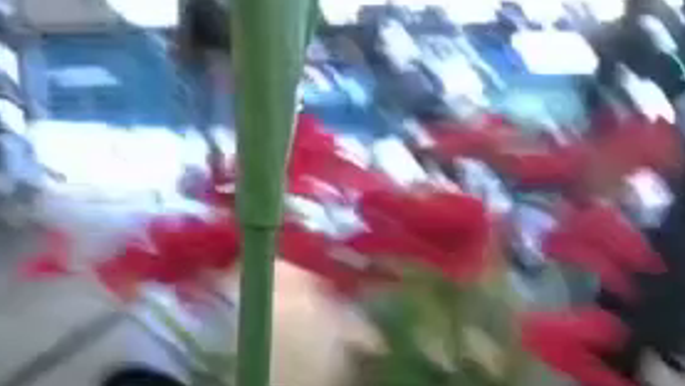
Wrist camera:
Camera distance of pixel (70, 63)? Answer in a sentence.
The estimated depth of pixel (70, 63) from the camera is 13.4 ft.
Is pixel (21, 30) at a shallower depth than pixel (72, 305)? Yes or no?
No
Of pixel (33, 132) and pixel (681, 342), is the latter farther from the camera? Yes or no?
No
